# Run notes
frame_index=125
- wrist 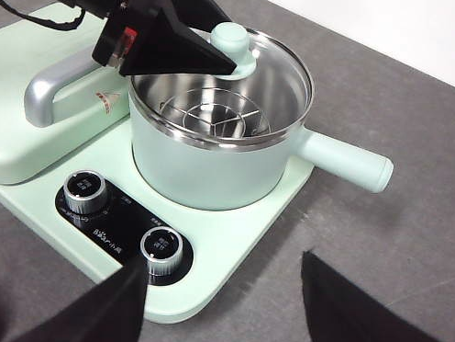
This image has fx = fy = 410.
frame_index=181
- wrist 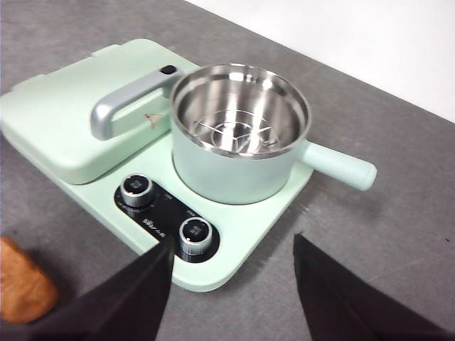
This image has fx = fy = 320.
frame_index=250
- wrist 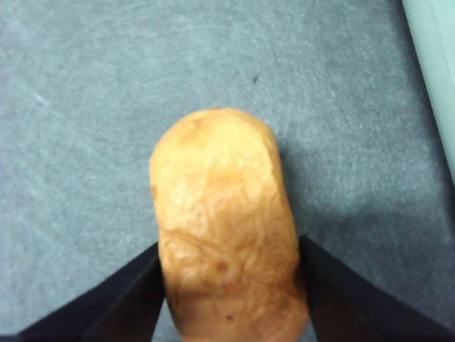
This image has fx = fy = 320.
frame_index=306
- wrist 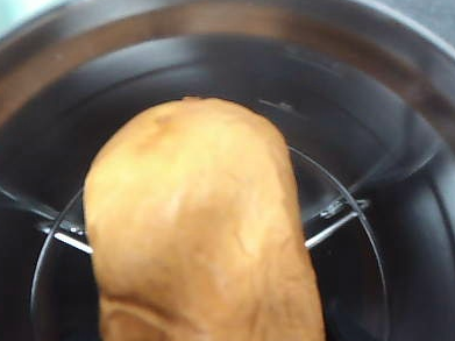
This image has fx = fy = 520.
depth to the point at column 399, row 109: 12 centimetres
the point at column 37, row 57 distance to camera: 11 centimetres
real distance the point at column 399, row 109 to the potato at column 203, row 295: 6 centimetres
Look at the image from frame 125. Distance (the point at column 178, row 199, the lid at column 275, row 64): 15 centimetres
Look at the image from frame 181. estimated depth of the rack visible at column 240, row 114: 41 centimetres
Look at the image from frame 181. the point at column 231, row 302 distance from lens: 35 centimetres
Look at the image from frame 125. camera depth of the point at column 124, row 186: 37 centimetres
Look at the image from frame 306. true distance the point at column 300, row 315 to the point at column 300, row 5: 6 centimetres
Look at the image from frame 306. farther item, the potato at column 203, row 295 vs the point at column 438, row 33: The point at column 438, row 33
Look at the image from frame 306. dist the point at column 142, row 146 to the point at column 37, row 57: 3 centimetres
